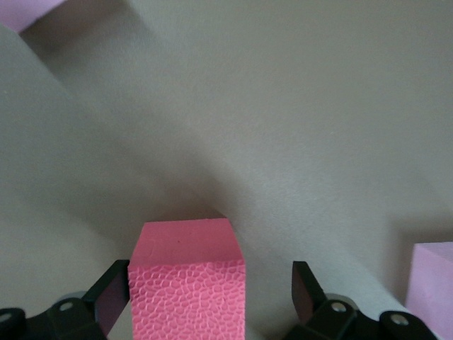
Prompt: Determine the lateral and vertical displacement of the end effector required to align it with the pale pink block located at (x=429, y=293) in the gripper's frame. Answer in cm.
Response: Shift 17.3 cm right and 4.0 cm down.

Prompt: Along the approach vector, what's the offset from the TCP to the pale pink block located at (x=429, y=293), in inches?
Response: Approx. 2.1 in.

